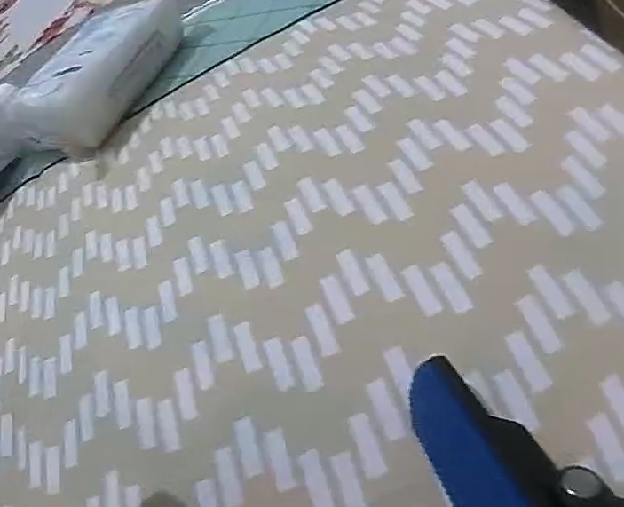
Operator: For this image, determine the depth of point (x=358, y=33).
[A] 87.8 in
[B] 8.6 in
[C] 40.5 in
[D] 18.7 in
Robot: B
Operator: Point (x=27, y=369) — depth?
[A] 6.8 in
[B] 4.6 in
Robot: A
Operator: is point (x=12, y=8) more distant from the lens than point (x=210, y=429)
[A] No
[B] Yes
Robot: B
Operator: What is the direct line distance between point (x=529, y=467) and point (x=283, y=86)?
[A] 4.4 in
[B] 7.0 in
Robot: B
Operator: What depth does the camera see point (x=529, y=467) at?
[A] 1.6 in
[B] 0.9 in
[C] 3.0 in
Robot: C
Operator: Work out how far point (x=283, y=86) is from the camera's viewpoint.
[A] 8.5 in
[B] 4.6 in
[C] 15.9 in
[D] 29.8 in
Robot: A
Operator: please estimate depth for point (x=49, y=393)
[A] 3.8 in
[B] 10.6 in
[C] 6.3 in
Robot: C
